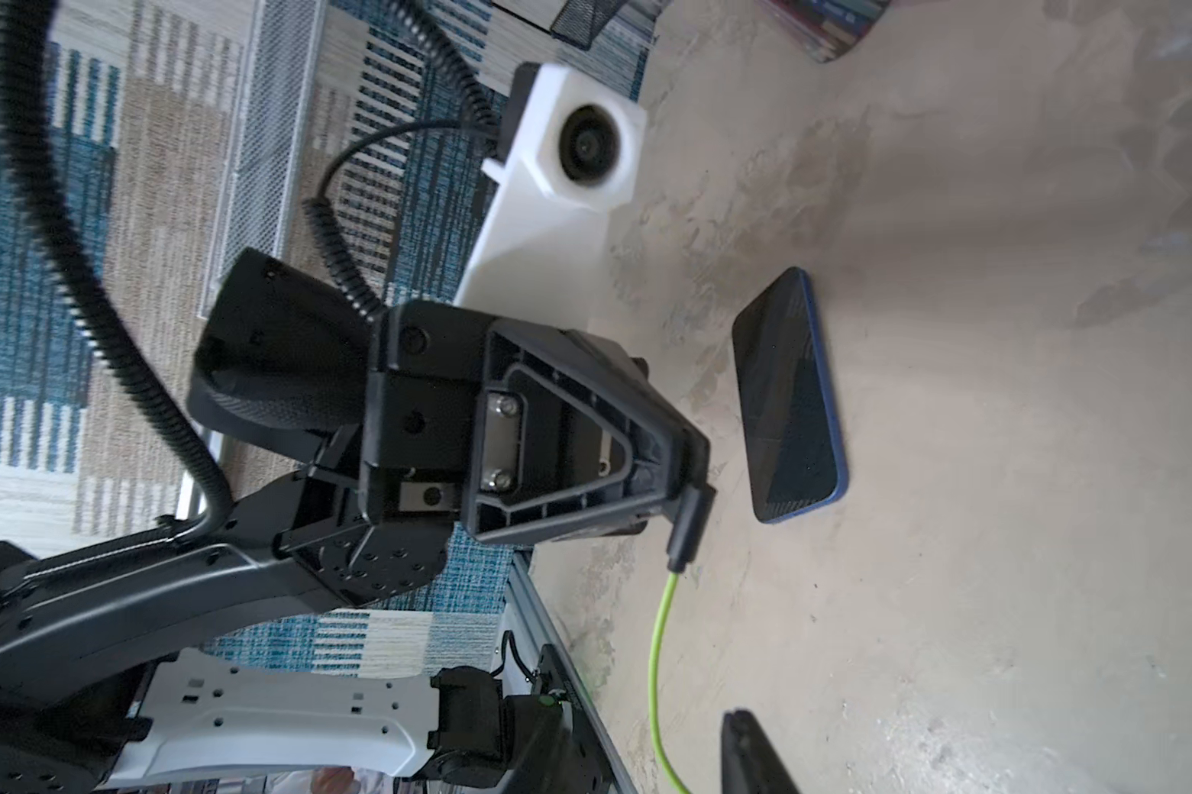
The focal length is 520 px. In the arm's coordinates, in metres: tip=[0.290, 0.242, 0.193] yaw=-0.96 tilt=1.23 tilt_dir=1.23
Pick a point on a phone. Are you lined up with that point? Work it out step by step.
Phone: pixel (786, 392)
Spot straight below the gripper: (1096, 726)
Gap right in the picture ≈ -0.110 m
Gap up in the picture ≈ 0.176 m
Picture right, in the arm's axes = (cos(yaw), sin(yaw)) = (cos(-0.96), sin(-0.96)) = (0.574, -0.819)
Picture up, in the arm's axes = (-sin(yaw), cos(yaw)) = (0.819, 0.574)
Move = gap right × picture right + gap up × picture up = -0.110 × (0.574, -0.819) + 0.176 × (0.819, 0.574) = (0.081, 0.191) m
New position = tip + move = (0.290, 0.242) + (0.081, 0.191) = (0.371, 0.433) m
Distance to move = √(0.081² + 0.191²) = 0.207 m
Lined up (within 0.02 m)? 0.207 ≥ 0.02, so no
